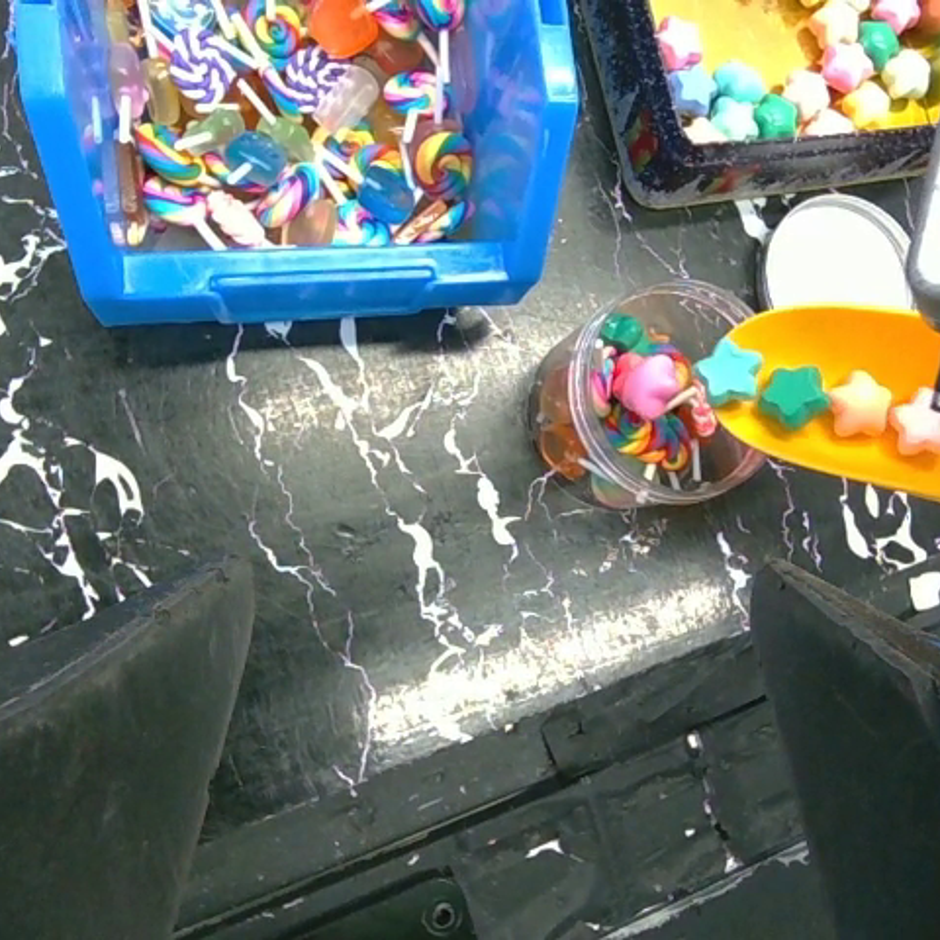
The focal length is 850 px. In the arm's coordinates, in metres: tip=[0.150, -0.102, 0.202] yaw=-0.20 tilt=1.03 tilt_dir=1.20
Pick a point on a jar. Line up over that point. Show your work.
Jar: at (684, 312)
Spot straight below the gripper: (376, 584)
Offset right in the image ≈ 0.116 m
Offset up in the image ≈ 0.107 m
Image right, in the arm's axes = (cos(yaw), sin(yaw)) = (cos(-0.20), sin(-0.20)) = (0.980, -0.199)
Image up, in the arm's axes = (-sin(yaw), cos(yaw)) = (0.199, 0.980)
Move = offset right · image right + offset up · image up = 0.116 · (0.980, -0.199) + 0.107 · (0.199, 0.980) = (0.135, 0.082) m
Target = tip + move = (0.150, -0.102) + (0.135, 0.082) = (0.285, -0.020) m
Distance to move = √(0.135² + 0.082²) = 0.158 m
Lined up before moving (within 0.02 m)? 0.158 ≥ 0.02, so no
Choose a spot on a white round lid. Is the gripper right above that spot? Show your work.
White round lid: at (835, 249)
Spot straight below the gripper: (376, 584)
Offset right in the image ≈ 0.212 m
Offset up in the image ≈ 0.157 m
Image right, in the arm's axes = (cos(yaw), sin(yaw)) = (cos(-0.20), sin(-0.20)) = (0.980, -0.199)
Image up, in the arm's axes = (-sin(yaw), cos(yaw)) = (0.199, 0.980)
Move = offset right · image right + offset up · image up = 0.212 · (0.980, -0.199) + 0.157 · (0.199, 0.980) = (0.239, 0.112) m
Target = tip + move = (0.150, -0.102) + (0.239, 0.112) = (0.389, 0.010) m
Distance to move = √(0.239² + 0.112²) = 0.264 m
Lined up (within 0.02 m)? 0.264 ≥ 0.02, so no
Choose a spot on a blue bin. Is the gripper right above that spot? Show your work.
Blue bin: at (143, 284)
Spot straight below the gripper: (376, 584)
Offset right in the image ≈ -0.082 m
Offset up in the image ≈ 0.095 m
Image right, in the arm's axes = (cos(yaw), sin(yaw)) = (cos(-0.20), sin(-0.20)) = (0.980, -0.199)
Image up, in the arm's axes = (-sin(yaw), cos(yaw)) = (0.199, 0.980)
Move = offset right · image right + offset up · image up = -0.082 · (0.980, -0.199) + 0.095 · (0.199, 0.980) = (-0.061, 0.109) m
Target = tip + move = (0.150, -0.102) + (-0.061, 0.109) = (0.089, 0.007) m
Distance to move = √((-0.061)² + 0.109²) = 0.125 m
Lined up (within 0.02 m)? 0.125 ≥ 0.02, so no
